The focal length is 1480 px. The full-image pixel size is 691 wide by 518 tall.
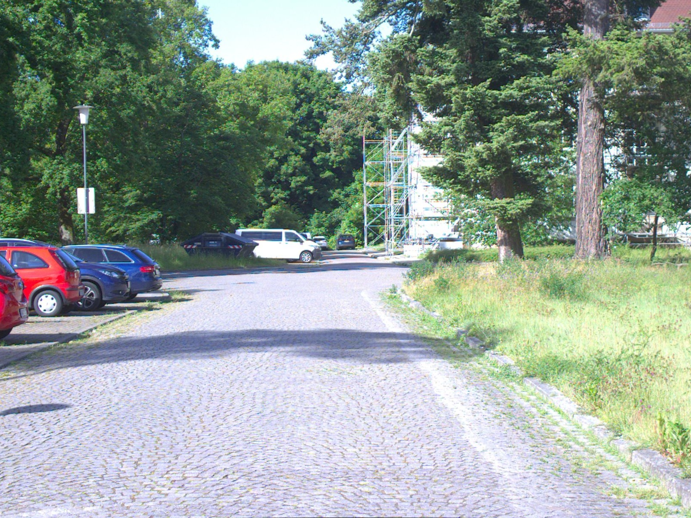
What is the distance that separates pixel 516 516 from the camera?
8.39 m

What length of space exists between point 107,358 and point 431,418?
25.8 ft

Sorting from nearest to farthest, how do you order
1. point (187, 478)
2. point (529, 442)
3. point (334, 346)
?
point (187, 478), point (529, 442), point (334, 346)

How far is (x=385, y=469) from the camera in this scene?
32.3 ft

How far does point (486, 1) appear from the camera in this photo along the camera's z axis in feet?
142

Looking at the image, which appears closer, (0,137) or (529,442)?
(529,442)

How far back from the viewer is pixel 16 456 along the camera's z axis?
10.6 meters

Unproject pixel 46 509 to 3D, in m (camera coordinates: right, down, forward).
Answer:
(-1.75, 1.45, 8.64)

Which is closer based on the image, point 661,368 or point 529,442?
point 529,442

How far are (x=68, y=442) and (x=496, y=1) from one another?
33787 mm

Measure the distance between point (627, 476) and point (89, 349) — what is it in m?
13.0

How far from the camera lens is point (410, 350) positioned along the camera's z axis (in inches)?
783

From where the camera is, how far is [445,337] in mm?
23461

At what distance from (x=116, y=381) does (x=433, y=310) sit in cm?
1521

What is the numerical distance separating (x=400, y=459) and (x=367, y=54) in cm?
3897

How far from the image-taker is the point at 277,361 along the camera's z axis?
1791 centimetres

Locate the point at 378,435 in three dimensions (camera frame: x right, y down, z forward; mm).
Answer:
(254, 1349, 11393)

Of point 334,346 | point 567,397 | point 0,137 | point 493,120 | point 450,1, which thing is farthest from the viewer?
point 0,137

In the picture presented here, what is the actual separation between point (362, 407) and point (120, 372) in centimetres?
454

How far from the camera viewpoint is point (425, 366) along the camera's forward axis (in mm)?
17300

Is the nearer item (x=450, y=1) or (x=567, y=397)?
(x=567, y=397)

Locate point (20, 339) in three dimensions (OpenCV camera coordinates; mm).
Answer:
(-5220, 1284, 23748)

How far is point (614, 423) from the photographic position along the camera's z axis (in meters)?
11.7
